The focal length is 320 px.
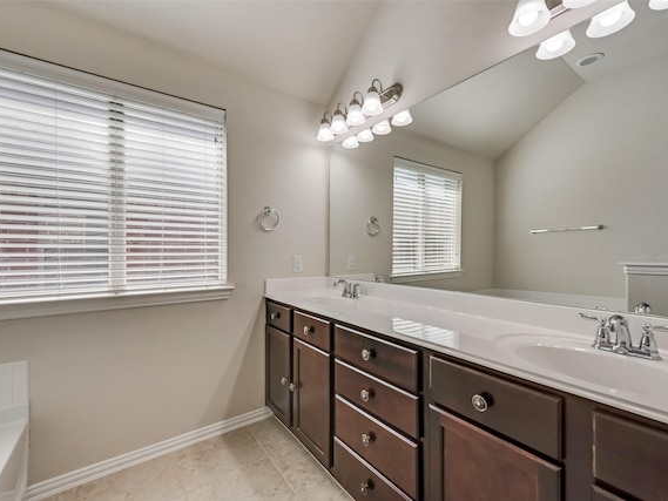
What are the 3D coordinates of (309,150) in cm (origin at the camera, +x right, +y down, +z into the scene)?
(-19, -74, 236)

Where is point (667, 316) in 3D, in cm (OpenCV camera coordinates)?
(106, 21, 102)

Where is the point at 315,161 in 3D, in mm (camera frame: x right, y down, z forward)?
(-143, -670, 2391)

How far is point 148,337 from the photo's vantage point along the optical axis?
1.78m

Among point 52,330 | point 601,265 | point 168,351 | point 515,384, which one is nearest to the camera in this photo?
point 515,384

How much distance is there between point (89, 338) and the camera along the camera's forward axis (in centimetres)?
161

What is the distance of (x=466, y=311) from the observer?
1535 mm

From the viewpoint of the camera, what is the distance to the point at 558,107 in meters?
1.26

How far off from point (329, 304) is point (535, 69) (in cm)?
158

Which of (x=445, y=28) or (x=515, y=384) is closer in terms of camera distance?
(x=515, y=384)

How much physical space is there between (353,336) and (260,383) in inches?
43.8

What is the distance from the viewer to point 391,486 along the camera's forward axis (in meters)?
1.22

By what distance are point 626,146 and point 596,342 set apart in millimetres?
670

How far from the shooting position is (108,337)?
166 cm

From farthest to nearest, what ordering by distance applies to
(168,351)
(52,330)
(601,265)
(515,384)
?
1. (168,351)
2. (52,330)
3. (601,265)
4. (515,384)

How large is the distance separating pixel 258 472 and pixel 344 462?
1.73ft

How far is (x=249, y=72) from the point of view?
2063 mm

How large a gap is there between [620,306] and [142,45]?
98.6 inches

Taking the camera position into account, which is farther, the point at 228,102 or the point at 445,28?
the point at 228,102

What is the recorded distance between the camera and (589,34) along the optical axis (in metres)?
1.17

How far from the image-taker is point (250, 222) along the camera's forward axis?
2.11m

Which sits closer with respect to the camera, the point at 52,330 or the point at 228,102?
the point at 52,330

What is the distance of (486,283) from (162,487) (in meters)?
1.87
